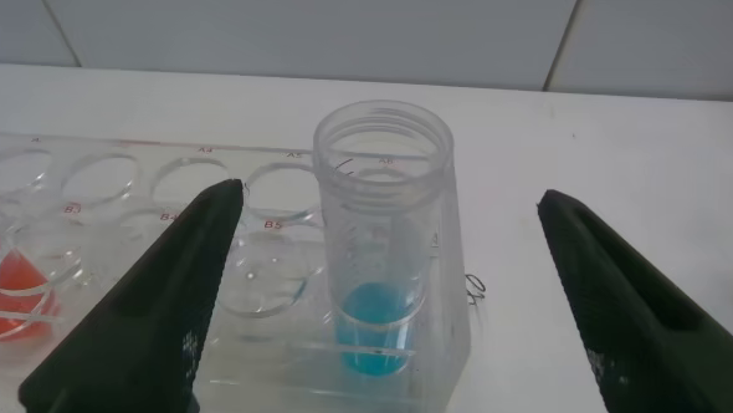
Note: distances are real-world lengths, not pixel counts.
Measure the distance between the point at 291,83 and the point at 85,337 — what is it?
296mm

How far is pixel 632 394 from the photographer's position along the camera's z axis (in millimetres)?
78

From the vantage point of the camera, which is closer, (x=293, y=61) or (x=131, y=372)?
(x=131, y=372)

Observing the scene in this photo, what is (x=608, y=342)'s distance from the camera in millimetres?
86

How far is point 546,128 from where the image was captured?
0.30 meters

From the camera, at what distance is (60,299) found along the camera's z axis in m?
0.15

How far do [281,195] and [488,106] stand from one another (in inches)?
7.06

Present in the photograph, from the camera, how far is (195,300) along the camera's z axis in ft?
0.28

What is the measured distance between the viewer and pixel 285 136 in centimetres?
28.8

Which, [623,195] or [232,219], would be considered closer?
[232,219]

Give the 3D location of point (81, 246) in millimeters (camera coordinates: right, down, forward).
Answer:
(-107, 15, 147)

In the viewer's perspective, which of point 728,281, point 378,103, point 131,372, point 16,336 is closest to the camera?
point 131,372

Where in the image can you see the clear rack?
(148, 212)

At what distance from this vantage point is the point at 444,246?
0.736 feet

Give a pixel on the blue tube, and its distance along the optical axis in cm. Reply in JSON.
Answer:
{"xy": [384, 256], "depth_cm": 10.6}

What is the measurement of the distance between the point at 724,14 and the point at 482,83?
0.16 metres

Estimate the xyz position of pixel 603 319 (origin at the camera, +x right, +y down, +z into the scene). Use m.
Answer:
(0.052, 0.025, 0.088)

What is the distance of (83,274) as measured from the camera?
0.15 meters

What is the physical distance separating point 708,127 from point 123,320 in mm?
386
